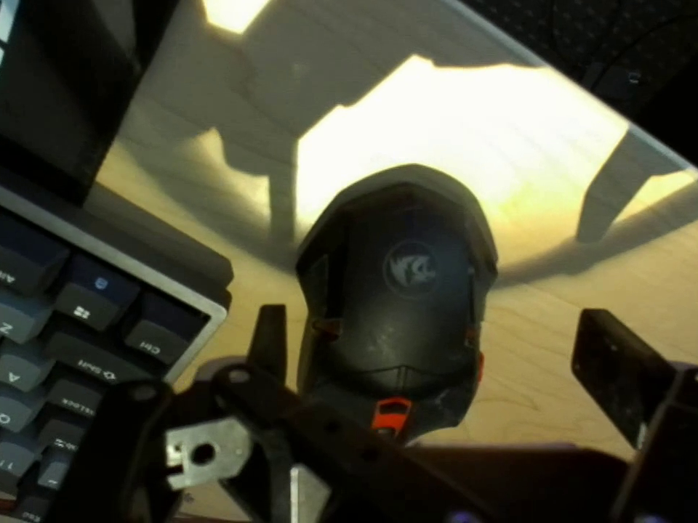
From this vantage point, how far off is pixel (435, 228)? About 16.4 cm.
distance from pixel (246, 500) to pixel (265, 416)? About 2.5 cm.
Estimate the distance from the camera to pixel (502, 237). About 19.5 cm.
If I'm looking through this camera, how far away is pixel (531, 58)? About 16.0 cm.
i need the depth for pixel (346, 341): About 16.6 cm.
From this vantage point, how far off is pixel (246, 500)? About 10.9 cm.
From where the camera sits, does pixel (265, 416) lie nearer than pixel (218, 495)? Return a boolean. True
